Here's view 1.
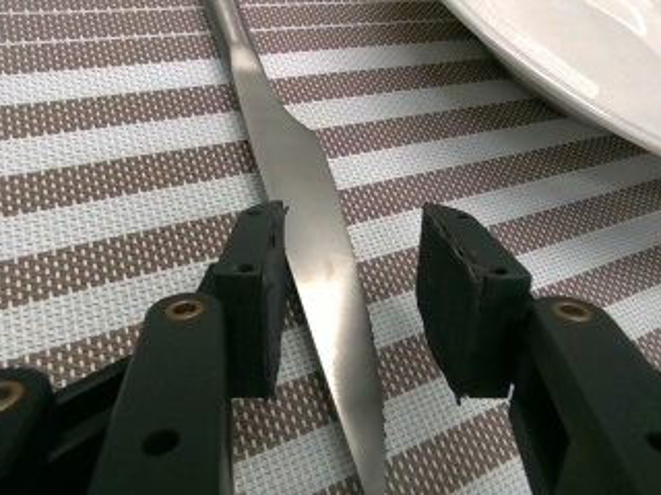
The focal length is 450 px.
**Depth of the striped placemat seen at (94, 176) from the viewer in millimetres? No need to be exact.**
I'd estimate 112mm.

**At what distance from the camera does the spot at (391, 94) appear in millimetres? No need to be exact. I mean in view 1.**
It's about 153mm away.

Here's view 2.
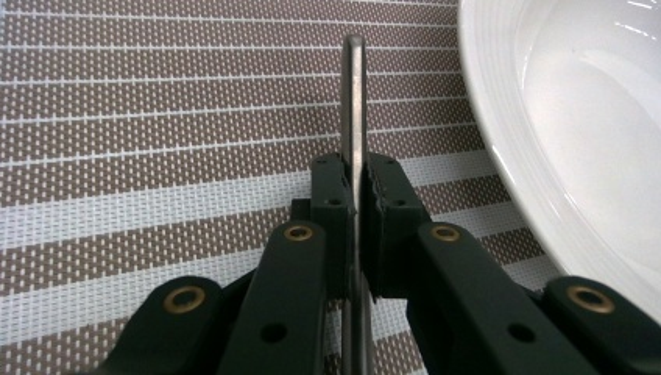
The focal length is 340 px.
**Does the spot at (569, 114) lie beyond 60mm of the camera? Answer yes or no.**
yes

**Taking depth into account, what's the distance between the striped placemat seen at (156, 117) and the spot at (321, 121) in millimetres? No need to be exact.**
~54mm

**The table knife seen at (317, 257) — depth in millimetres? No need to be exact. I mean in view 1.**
It's about 110mm away.

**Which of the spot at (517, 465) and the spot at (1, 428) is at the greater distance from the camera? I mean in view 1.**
The spot at (517, 465) is farther.

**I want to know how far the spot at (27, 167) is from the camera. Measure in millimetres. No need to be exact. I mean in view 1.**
Looks like 109mm.

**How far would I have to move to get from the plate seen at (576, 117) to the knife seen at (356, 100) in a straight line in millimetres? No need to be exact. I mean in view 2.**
Straight line: 115mm.

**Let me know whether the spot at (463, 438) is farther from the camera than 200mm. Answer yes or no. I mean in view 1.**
no

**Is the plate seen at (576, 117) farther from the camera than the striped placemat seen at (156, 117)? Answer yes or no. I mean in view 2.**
yes

